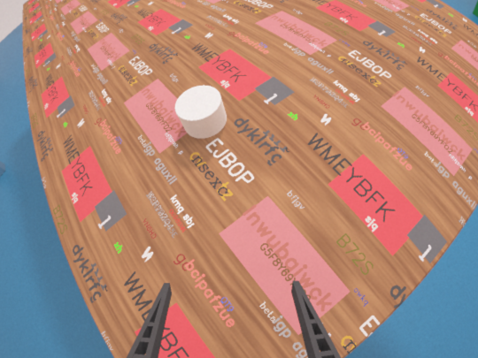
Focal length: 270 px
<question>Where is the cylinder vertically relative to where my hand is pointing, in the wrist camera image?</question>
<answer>up by 7.5 centimetres</answer>
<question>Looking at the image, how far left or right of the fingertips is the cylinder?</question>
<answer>left by 2.3 centimetres</answer>
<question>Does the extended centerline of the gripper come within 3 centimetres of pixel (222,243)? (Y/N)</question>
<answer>Y</answer>
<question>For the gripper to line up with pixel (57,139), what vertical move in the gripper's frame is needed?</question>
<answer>up by 5.2 centimetres</answer>
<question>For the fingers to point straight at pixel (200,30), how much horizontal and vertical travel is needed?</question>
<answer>left by 3.7 centimetres; up by 17.5 centimetres</answer>
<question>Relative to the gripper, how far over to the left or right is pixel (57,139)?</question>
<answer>left by 21.1 centimetres</answer>
